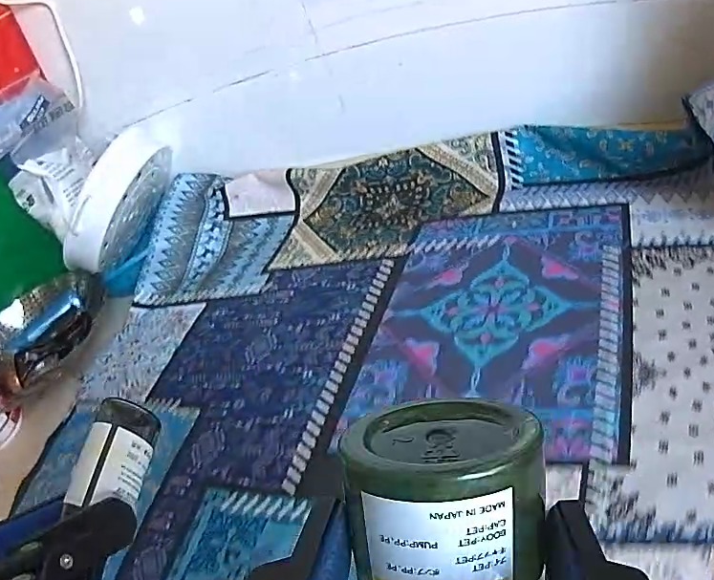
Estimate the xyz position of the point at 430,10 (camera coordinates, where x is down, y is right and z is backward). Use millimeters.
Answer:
(-270, 61, -519)

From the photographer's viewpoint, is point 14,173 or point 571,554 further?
point 14,173

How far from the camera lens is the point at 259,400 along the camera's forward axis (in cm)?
46.2

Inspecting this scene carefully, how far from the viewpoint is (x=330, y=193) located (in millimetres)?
661

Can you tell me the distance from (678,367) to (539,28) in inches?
13.27

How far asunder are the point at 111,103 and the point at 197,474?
0.531 meters

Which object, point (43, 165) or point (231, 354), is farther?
point (43, 165)

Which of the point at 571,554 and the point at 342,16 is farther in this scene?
the point at 342,16

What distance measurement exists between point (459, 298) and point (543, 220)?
0.119 m

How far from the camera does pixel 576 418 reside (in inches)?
13.20

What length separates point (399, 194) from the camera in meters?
0.632

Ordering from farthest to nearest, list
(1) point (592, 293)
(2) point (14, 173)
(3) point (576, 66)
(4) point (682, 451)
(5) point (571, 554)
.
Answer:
(2) point (14, 173) → (3) point (576, 66) → (1) point (592, 293) → (4) point (682, 451) → (5) point (571, 554)

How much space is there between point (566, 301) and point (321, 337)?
0.202 m

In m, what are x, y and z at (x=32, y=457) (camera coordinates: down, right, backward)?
(0.160, -0.349, -0.536)

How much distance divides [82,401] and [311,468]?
32.2 cm

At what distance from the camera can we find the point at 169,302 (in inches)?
25.89

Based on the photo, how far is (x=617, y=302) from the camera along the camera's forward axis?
398 millimetres

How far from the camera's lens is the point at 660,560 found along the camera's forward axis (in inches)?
9.61

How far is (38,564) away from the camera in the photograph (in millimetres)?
147

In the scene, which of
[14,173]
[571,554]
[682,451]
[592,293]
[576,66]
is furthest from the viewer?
[14,173]

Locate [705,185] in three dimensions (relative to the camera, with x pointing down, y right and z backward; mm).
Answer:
(-105, 311, -464)

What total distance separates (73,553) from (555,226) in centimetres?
45.0

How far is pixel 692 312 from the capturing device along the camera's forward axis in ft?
1.191
